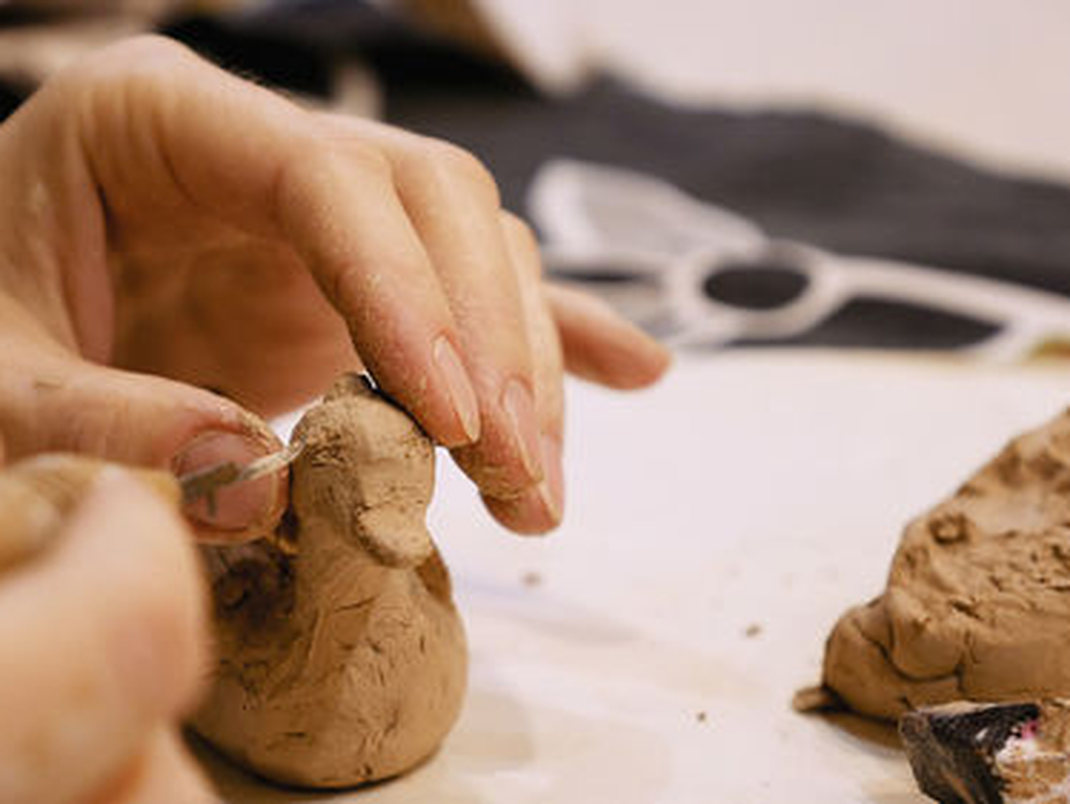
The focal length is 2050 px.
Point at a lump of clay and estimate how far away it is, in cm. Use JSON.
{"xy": [339, 610], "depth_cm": 29.7}
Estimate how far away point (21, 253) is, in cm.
31.6
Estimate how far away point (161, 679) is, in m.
0.216
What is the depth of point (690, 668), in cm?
33.3
